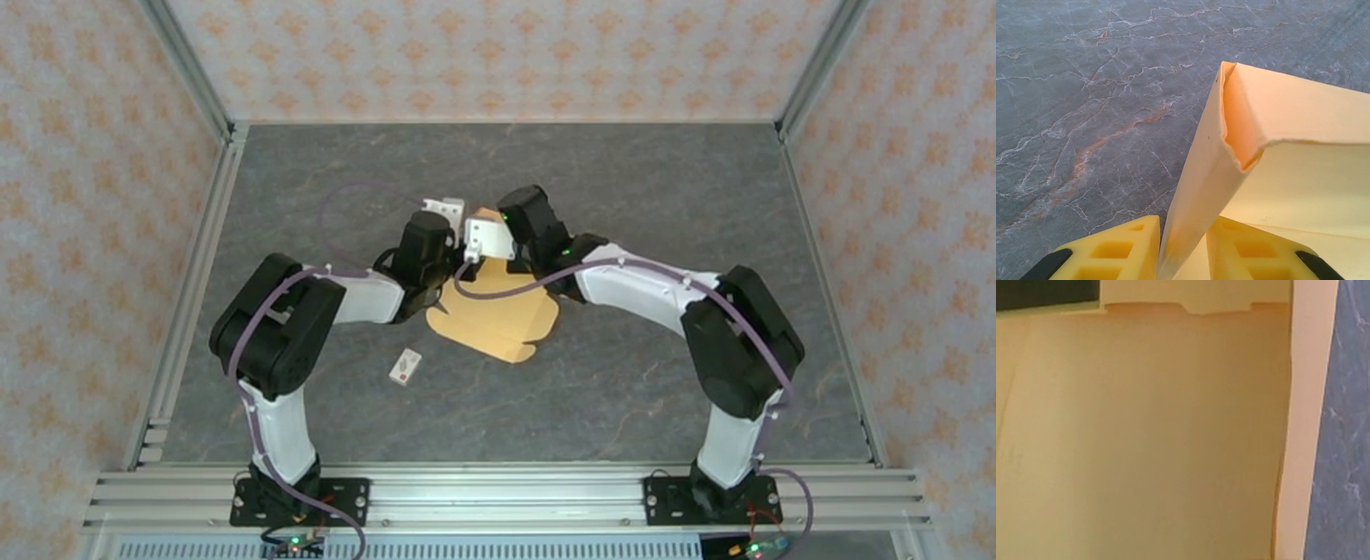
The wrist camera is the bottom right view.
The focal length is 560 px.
(1) Does the gap between the lens and the spot at pixel (x=1163, y=405) exceed 10 cm?
Solution: yes
(2) Need depth of the broad sheet at (x=1142, y=455) from the camera. I need it in cm.
Solution: 15.9 cm
(3) distance from camera to the spot at pixel (x=1197, y=294) (cm)?
Solution: 14.5 cm
